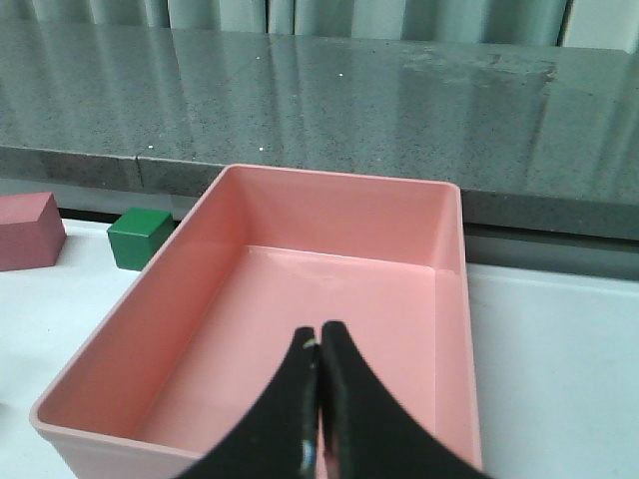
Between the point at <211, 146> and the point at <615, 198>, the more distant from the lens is the point at <211, 146>.
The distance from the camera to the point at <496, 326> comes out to 468 mm.
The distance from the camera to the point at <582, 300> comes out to 500 mm.
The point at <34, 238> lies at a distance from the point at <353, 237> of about 335 mm.
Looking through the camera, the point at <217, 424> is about 372 mm away.
